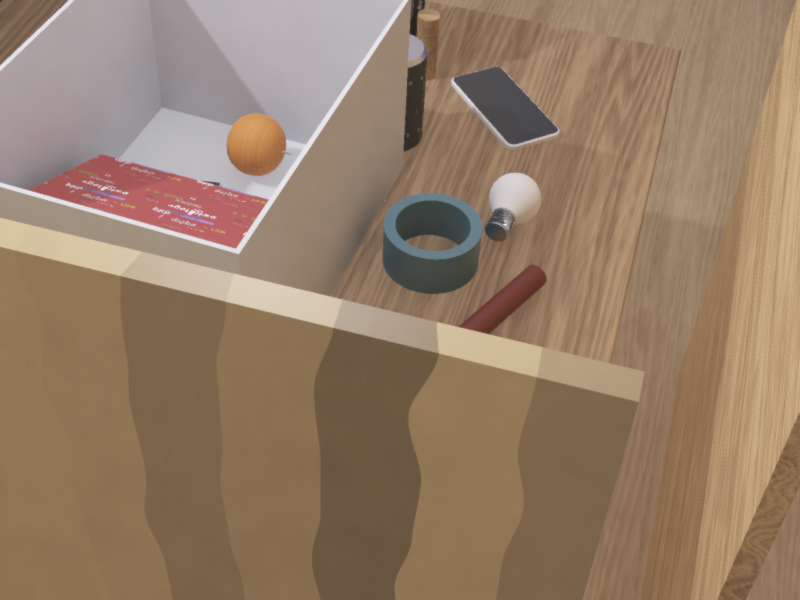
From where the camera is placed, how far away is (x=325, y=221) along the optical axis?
1.105m

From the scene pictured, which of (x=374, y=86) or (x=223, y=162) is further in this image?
(x=223, y=162)

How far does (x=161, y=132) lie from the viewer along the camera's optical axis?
135.8cm

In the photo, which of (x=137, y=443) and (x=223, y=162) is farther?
(x=223, y=162)

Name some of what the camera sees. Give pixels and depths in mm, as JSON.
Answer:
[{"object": "phone", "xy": [505, 108], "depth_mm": 1407}, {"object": "cylinder", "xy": [429, 37], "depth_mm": 1410}]

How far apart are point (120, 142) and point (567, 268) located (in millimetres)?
508

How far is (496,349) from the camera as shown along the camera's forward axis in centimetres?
58.6

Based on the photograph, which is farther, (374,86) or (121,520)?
(374,86)

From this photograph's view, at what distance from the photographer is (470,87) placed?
143.4 centimetres

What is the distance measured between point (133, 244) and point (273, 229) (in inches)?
4.41

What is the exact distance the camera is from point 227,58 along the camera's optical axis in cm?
130.7

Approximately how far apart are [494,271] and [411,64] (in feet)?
0.790

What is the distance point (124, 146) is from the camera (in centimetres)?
132.7

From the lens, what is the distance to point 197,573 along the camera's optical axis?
2.637ft

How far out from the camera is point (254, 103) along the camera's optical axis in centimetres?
133.8

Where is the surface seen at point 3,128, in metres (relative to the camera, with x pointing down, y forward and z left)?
(-0.157, 1.091, 0.362)

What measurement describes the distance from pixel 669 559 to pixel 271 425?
84.2 centimetres

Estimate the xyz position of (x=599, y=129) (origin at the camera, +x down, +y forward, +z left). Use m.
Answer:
(-0.200, 1.399, -0.234)
